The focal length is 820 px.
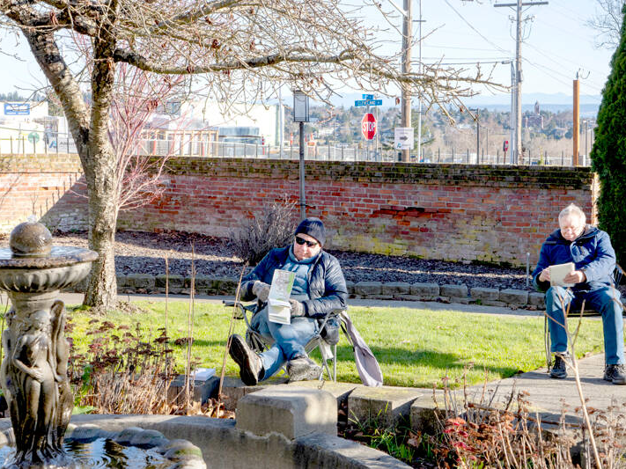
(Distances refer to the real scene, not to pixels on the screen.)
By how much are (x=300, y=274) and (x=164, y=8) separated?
2809 mm

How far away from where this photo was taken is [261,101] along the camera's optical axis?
7579 mm

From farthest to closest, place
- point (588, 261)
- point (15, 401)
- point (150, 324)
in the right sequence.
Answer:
point (150, 324) > point (588, 261) > point (15, 401)

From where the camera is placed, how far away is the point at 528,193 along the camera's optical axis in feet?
41.2

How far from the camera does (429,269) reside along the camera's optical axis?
40.9ft

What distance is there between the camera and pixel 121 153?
13.8 metres

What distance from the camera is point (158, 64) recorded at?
719 centimetres

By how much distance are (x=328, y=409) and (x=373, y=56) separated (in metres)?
3.46

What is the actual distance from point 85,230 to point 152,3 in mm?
10120

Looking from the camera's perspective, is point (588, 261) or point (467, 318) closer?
point (588, 261)

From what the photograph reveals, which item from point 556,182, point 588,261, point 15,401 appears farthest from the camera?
point 556,182

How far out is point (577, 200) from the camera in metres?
12.2

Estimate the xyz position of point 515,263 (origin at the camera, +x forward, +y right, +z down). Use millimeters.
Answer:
(12710, 3170, 455)

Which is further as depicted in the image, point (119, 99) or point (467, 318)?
point (119, 99)

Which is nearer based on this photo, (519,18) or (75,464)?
(75,464)

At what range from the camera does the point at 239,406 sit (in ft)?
13.3

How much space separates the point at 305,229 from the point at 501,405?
1.93 metres

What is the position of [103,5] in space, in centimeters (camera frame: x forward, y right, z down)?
(653, -167, -183)

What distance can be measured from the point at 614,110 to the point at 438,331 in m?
4.98

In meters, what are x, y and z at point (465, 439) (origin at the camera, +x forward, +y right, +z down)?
(3.85, 0.72, 0.97)

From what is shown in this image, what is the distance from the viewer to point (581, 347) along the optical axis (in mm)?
7136

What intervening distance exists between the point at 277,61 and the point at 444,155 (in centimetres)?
5821

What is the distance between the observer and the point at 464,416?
14.5 ft
